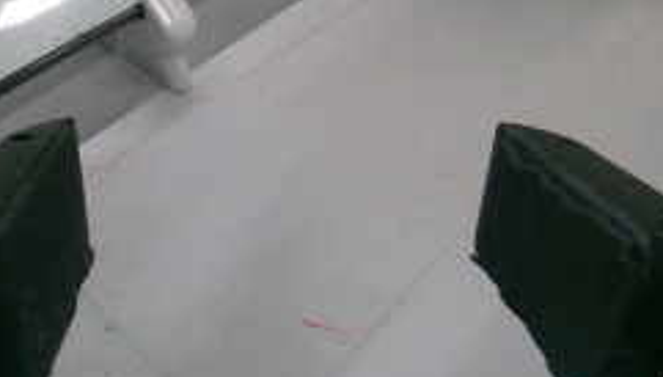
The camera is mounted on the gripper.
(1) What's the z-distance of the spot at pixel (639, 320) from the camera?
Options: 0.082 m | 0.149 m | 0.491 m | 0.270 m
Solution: 0.082 m
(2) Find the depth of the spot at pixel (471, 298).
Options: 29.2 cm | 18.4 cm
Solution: 18.4 cm
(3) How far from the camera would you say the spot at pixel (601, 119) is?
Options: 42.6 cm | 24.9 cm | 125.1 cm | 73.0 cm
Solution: 24.9 cm
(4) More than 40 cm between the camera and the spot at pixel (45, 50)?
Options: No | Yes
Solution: No
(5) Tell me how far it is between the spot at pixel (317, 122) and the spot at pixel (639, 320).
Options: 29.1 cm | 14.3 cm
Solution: 14.3 cm
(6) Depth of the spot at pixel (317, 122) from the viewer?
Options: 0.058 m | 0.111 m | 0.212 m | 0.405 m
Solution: 0.212 m
